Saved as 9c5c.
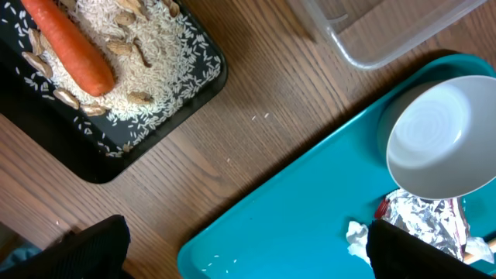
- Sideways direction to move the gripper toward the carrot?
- left
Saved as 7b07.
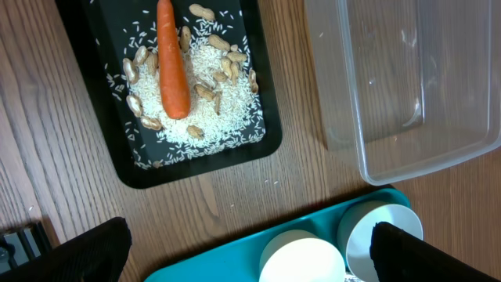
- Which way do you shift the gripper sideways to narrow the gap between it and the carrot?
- left
